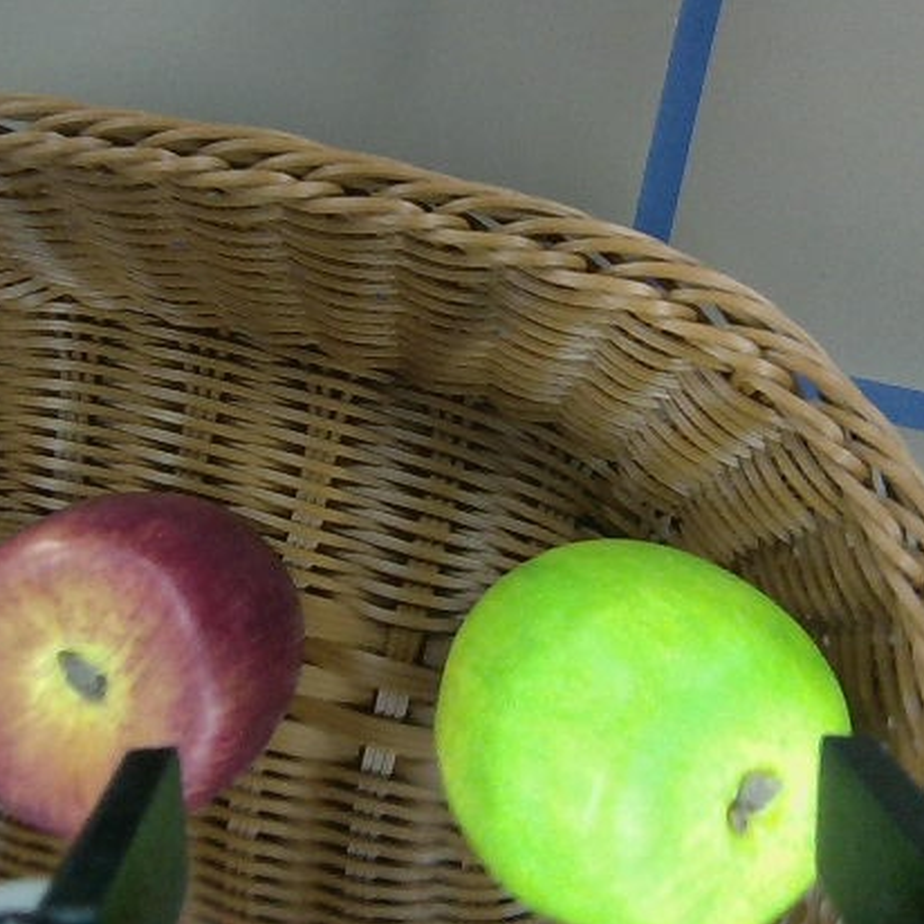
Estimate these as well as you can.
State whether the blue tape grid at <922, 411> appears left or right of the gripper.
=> Right, I think.
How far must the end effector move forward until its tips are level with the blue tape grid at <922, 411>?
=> Roughly 106 mm.
